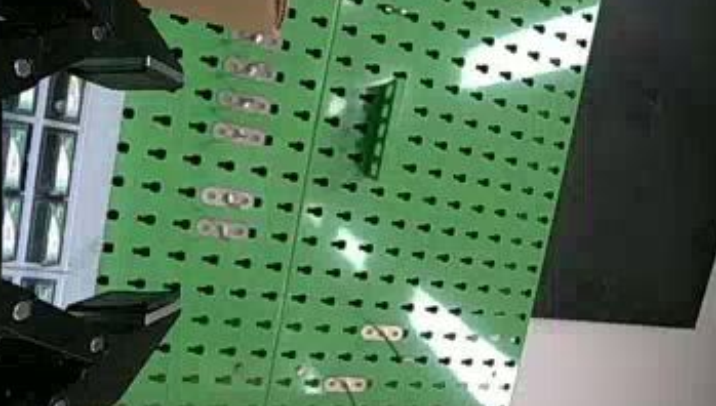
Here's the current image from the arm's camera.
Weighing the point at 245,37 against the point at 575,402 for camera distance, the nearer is the point at 245,37.
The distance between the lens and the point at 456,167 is 77.0 cm.
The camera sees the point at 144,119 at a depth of 62.1 cm.
